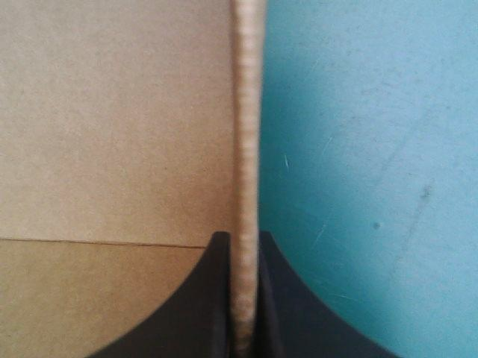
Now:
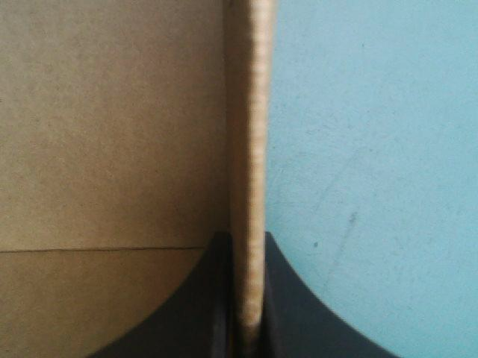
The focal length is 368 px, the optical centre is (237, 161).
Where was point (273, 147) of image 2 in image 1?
[321, 113]
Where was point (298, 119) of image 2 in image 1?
[350, 79]
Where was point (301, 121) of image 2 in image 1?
[354, 80]
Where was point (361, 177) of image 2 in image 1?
[436, 142]
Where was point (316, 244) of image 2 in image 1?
[377, 225]
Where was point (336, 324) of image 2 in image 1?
on the gripper
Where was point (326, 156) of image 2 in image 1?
[386, 119]
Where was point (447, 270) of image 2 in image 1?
out of view
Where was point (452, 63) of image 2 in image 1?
out of view
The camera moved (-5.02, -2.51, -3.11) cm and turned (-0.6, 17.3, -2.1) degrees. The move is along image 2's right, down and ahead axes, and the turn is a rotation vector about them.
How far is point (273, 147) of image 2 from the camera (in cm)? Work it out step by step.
In image 1: (321, 113)
Lens distortion: small
Corrected for the turn = (321, 113) rotated by (0.6, -17.3, 2.1) degrees = (210, 111)
Disparity in x = 210 − 273 = -63 px
Pixels from centre = 210 − 237 = -27 px
Depth = (focal length × move right − pixels from centre × move ahead) / disparity = (368 × (-5.02) − (-27) × (-3.11)) / (-63) = (-1847.36 − 83.97) / (-63) = -1931.33 / (-63) = 30.7 cm
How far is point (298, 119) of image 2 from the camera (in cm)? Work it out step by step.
In image 1: (350, 79)
Lens distortion: small
Corrected for the turn = (350, 79) rotated by (0.6, -17.3, 2.1) degrees = (238, 81)
Disparity in x = 238 − 298 = -60 px
Pixels from centre = 238 − 237 = 1 px
Depth = (focal length × move right − pixels from centre × move ahead) / disparity = (368 × (-5.02) − 1 × (-3.11)) / (-60) = (-1847.36 − (-3.11)) / (-60) = -1844.25 / (-60) = 30.7 cm
